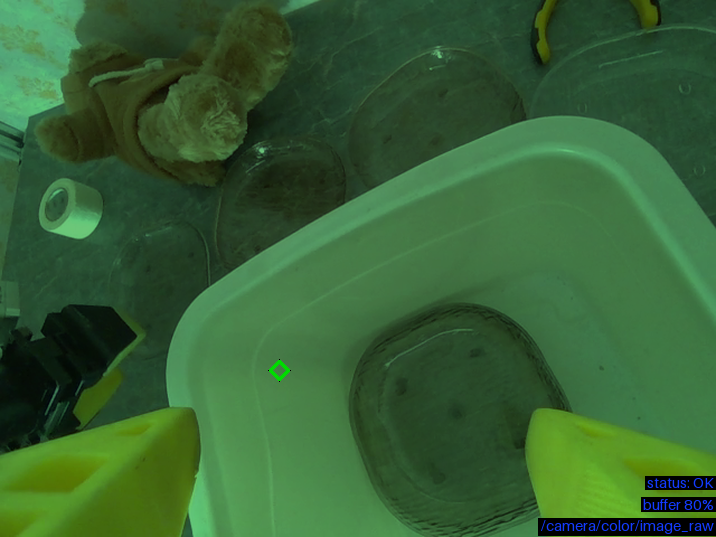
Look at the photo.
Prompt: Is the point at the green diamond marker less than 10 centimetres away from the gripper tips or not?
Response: no

